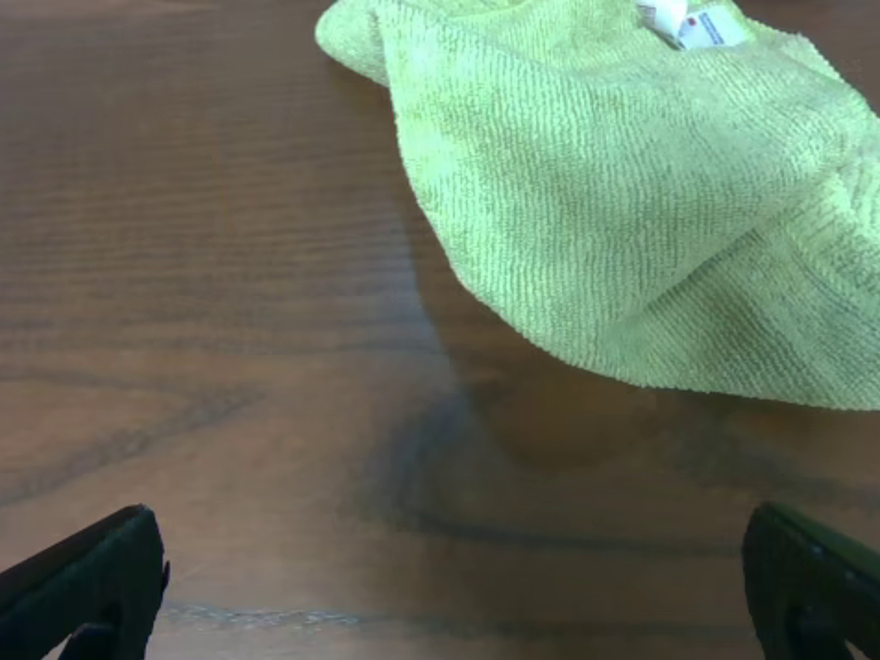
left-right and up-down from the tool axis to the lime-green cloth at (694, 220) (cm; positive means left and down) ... -6, -3
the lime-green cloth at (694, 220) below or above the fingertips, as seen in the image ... above
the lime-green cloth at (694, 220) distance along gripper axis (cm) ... 8
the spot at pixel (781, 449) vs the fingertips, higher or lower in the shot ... higher
